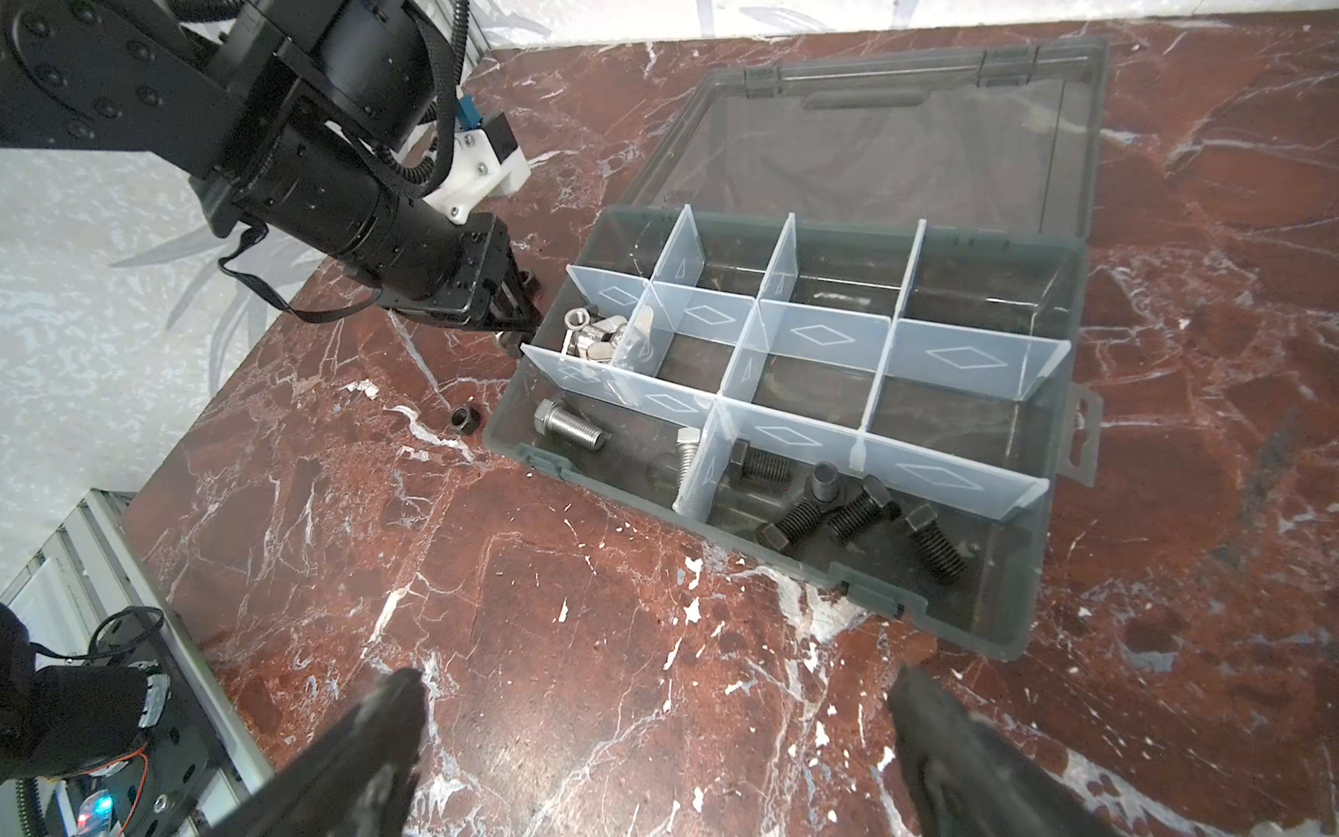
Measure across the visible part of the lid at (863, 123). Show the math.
Actual span: about 31.6 cm
Edges: (682, 113), (1098, 138)
Span in pixels = sqrt((1098 - 682)^2 + (138 - 113)^2) = 417 px
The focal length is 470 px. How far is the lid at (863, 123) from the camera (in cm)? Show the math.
Depth = focal length * actual span / span in pixels = 470 * 31.6 / 417 = 35.6 cm
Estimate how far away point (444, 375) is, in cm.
42.0
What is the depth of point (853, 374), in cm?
29.5
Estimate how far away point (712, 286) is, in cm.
36.2
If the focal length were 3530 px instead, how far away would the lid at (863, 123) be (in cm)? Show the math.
Depth = focal length * actual span / span in pixels = 3530 * 31.6 / 417 = 267.5 cm
